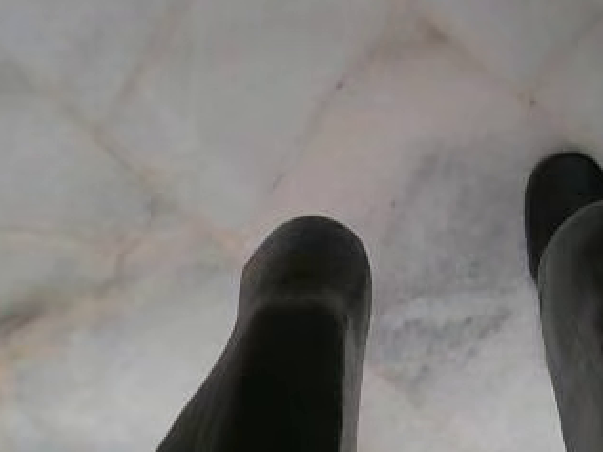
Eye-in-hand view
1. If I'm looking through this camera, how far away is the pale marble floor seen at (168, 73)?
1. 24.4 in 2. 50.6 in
1
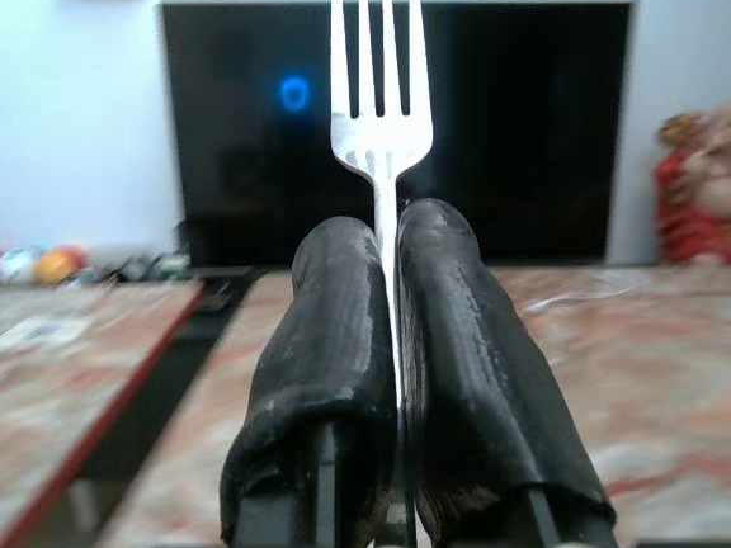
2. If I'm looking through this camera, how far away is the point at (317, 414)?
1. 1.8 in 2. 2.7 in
2
